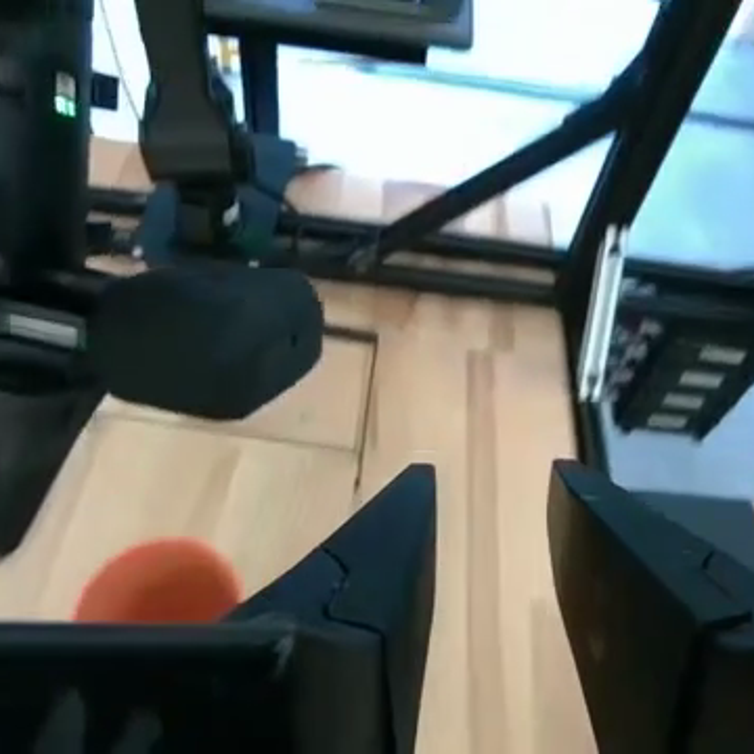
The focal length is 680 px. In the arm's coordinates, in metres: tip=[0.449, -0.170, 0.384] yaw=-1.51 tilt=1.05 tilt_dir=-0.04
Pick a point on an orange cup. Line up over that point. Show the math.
Orange cup: pixel (168, 583)
Going straight down, the gripper lands: below the image
Offset right in the image ~ -0.099 m
Offset up in the image ~ 0.092 m
Image right, in the arm's axes = (cos(yaw), sin(yaw)) = (cos(-1.51), sin(-1.51)) = (0.061, -0.998)
Image up, in the arm's axes = (-sin(yaw), cos(yaw)) = (0.998, 0.061)
Move = offset right * image right + offset up * image up = -0.099 * (0.061, -0.998) + 0.092 * (0.998, 0.061) = (0.086, 0.104) m
Goal = tip + move = (0.449, -0.170) + (0.086, 0.104) = (0.535, -0.066) m
Distance to move = sqrt(0.086**2 + 0.104**2) = 0.135 m
Lined up to begin with (within 0.02 m)? 0.135 >= 0.02, so no
